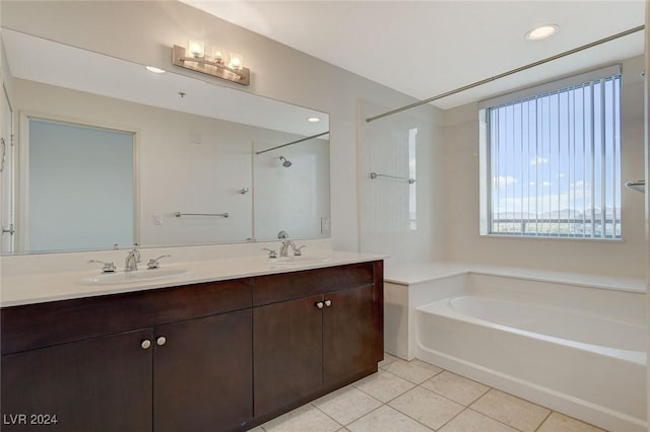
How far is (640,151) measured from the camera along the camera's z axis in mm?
2451

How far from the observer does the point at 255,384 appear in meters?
1.56

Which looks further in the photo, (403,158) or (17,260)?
(403,158)

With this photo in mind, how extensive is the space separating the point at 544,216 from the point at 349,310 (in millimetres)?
2295

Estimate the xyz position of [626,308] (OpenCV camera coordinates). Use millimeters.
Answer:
(2172, 670, 2234)

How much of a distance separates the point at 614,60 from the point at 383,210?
7.38 ft

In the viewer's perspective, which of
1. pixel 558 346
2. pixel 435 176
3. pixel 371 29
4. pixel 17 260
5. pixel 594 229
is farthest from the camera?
pixel 435 176

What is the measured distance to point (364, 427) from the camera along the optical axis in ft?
5.42

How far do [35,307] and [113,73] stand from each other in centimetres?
124

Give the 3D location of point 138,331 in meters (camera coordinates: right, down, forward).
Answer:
(-0.74, 0.46, 1.24)

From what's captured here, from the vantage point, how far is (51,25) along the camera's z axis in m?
1.48

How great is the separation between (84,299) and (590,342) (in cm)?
322

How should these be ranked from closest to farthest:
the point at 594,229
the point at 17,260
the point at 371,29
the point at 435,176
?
the point at 17,260, the point at 371,29, the point at 594,229, the point at 435,176

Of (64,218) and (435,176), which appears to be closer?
(64,218)

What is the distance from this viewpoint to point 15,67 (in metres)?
1.44

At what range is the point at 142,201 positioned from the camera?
1.73 meters

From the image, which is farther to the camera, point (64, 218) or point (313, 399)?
point (313, 399)

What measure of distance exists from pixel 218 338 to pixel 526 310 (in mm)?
2574

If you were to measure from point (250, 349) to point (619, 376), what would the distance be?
1.89 metres

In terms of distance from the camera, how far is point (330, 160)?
2.61 meters

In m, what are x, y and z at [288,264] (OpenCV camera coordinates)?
(-0.22, 0.29, 1.87)

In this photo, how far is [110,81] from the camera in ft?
5.41

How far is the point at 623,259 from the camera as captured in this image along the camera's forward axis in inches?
101
